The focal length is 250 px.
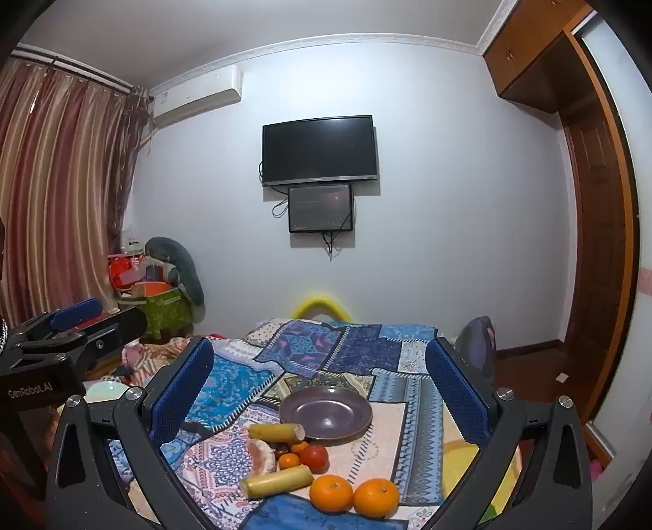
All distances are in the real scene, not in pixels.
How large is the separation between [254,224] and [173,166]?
3.015 feet

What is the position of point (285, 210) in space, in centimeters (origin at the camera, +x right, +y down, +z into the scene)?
(-21.5, -38.9, 159.2)

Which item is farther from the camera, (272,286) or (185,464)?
(272,286)

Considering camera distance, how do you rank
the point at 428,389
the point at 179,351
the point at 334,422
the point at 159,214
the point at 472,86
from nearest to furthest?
the point at 334,422
the point at 428,389
the point at 179,351
the point at 472,86
the point at 159,214

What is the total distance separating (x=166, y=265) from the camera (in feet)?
5.15

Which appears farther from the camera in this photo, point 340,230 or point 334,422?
point 340,230

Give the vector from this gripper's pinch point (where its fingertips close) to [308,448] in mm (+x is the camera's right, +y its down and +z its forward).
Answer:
(-18, 257, 211)

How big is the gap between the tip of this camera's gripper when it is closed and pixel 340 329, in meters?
0.78

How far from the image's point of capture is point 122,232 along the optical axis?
1663mm

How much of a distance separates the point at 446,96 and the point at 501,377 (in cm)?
200.0

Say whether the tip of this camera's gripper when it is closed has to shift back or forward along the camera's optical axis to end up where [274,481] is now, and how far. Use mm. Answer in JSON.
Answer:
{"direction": "forward", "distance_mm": 140}

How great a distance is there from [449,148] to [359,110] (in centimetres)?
64.5

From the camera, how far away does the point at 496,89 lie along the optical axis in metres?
1.18

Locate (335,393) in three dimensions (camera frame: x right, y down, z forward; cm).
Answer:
(3.9, 28.8, 54.0)

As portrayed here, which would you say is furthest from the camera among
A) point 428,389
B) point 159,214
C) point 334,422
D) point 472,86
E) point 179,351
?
point 159,214

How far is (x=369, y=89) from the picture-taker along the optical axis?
1385mm

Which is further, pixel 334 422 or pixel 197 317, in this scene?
pixel 197 317

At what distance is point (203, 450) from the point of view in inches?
13.07

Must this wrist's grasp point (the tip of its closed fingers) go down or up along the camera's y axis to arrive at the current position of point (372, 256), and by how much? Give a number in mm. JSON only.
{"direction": "up", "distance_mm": 124}

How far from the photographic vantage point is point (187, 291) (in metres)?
1.64

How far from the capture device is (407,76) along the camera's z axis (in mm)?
1319

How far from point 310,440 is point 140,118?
8.657 feet

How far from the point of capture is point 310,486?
262mm

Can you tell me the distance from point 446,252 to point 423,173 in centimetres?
52.4

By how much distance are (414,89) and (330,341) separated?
170.6 cm

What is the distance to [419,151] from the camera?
55.21 inches

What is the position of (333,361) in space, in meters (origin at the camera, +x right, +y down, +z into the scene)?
(0.044, 0.270, 0.714)
